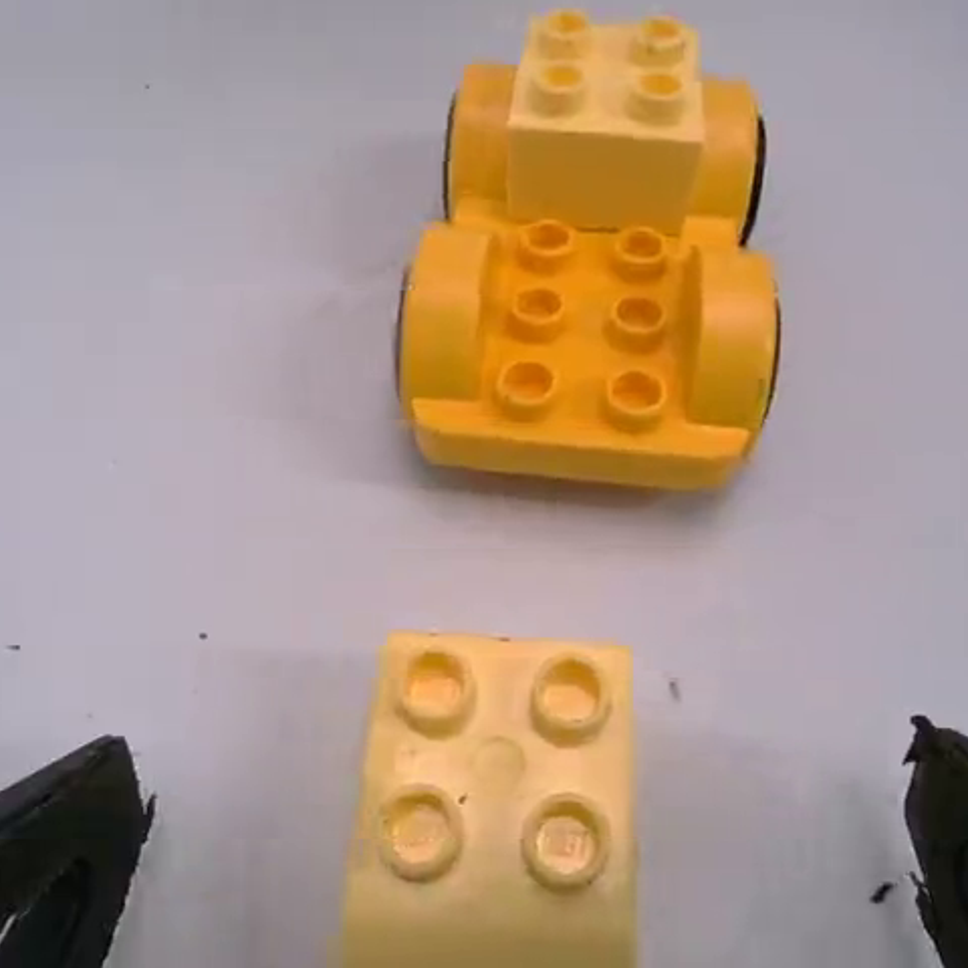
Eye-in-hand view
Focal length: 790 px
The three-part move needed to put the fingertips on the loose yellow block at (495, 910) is 0.3 centimetres left, 0.5 centimetres down and 1.4 centimetres back.
